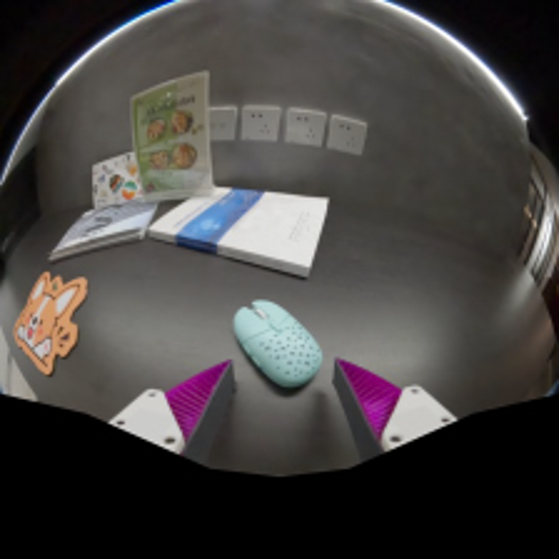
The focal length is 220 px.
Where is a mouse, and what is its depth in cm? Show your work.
Pixel: (275, 340)
Edges: (254, 364), (296, 321)
Apparent size = sqrt((296 - 254)^2 + (364 - 321)^2) = 60 px
True size: about 5.9 cm
Distance from the camera = focal length * true size / apparent size = 220 * 5.9 / 60 = 21.6 cm
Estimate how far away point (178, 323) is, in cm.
23.5
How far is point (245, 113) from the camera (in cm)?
39.1
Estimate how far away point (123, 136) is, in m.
0.391
